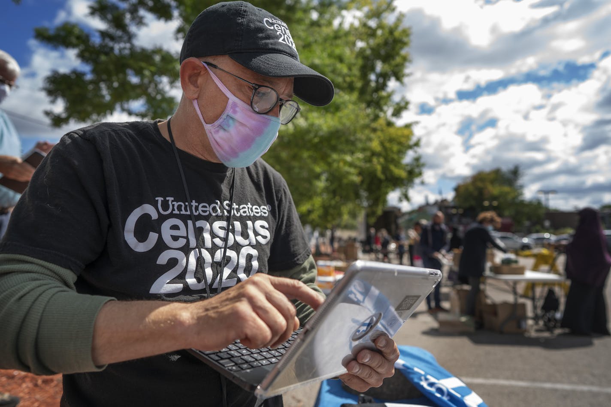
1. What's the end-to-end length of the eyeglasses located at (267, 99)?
7.3 inches
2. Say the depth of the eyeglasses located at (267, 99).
36.5 inches
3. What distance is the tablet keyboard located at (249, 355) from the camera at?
29.6 inches
